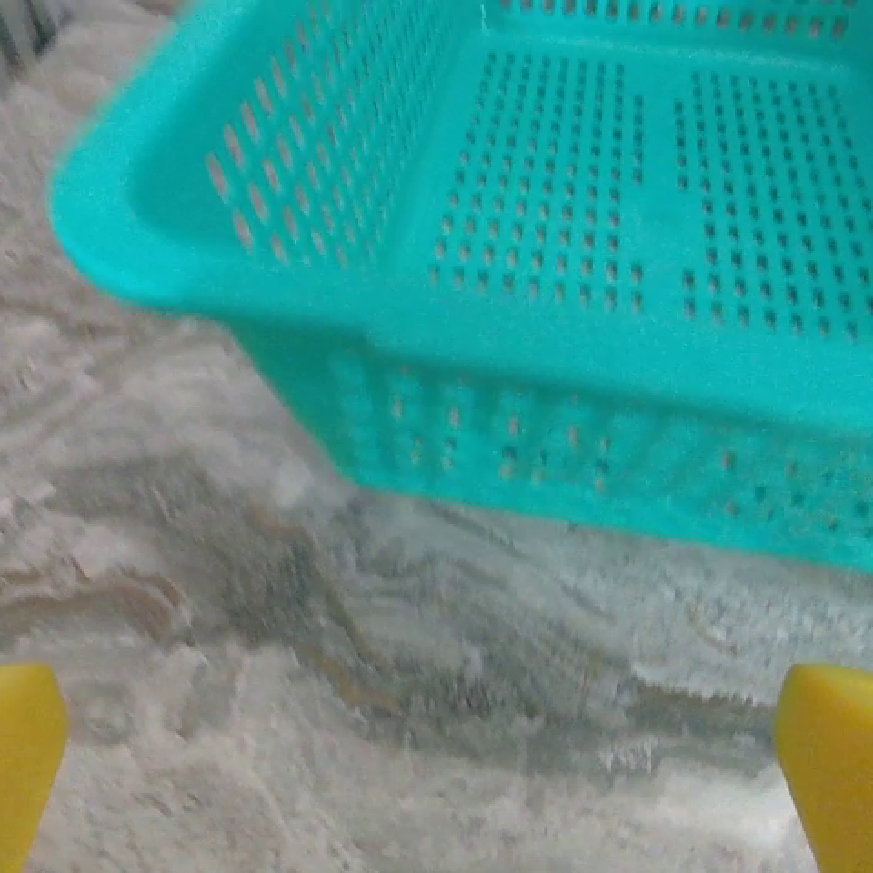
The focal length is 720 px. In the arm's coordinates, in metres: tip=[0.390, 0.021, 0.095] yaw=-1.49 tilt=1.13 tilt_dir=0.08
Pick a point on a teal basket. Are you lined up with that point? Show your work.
Teal basket: at (180, 273)
Where the gripper would land, going straight down: (415, 828)
Error right in the image ~ -0.035 m
Error up in the image ~ 0.053 m
Image right, in the arm's axes = (cos(yaw), sin(yaw)) = (cos(-1.49), sin(-1.49)) = (0.081, -0.997)
Image up, in the arm's axes = (-sin(yaw), cos(yaw)) = (0.997, 0.081)
Move = error right * image right + error up * image up = -0.035 * (0.081, -0.997) + 0.053 * (0.997, 0.081) = (0.050, 0.039) m
New position = tip + move = (0.390, 0.021) + (0.050, 0.039) = (0.440, 0.060) m
Length of the move = sqrt(0.050**2 + 0.039**2) = 0.063 m
Lined up (within 0.02 m)? 0.063 >= 0.02, so no
